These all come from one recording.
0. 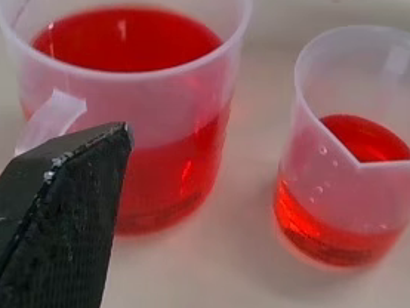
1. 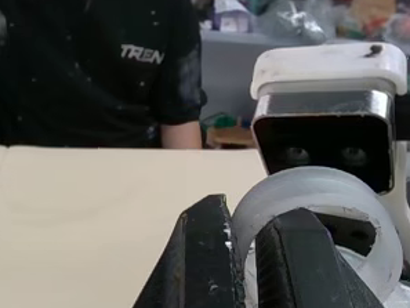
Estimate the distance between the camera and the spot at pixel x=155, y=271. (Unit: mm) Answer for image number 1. 78
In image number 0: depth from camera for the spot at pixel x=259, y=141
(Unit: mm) 305
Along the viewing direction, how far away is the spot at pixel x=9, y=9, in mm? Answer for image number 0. 219
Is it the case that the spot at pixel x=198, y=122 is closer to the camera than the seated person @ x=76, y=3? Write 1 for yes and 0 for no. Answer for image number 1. 0
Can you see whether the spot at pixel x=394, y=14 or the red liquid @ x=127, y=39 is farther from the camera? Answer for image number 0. spot at pixel x=394, y=14
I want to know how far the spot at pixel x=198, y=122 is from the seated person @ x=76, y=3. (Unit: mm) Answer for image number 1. 334
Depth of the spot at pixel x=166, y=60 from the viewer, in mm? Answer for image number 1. 982
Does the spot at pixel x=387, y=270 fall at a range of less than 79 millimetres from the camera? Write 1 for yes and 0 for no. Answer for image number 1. 0
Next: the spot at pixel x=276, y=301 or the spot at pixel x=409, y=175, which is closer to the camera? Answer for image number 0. spot at pixel x=409, y=175
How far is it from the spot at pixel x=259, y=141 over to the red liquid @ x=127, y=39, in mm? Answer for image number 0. 89
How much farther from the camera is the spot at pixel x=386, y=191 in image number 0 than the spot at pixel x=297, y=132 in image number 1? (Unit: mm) 55
